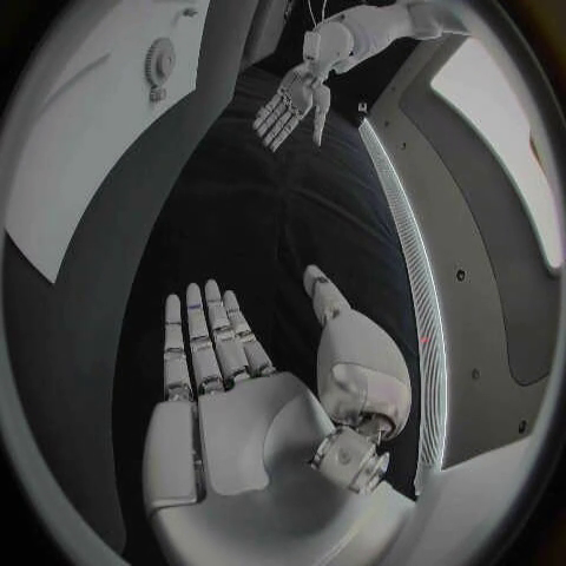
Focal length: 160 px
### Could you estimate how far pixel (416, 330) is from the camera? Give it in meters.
Its depth is about 1.004 m.

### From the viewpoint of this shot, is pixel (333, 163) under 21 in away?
No.

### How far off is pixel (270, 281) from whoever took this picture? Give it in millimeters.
Close to 702 mm.

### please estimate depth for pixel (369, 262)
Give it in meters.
Roughly 1.009 m from the viewpoint.

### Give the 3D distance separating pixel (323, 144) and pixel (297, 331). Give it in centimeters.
Around 152.7 cm, point to point.

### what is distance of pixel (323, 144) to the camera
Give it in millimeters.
1362 mm from the camera.

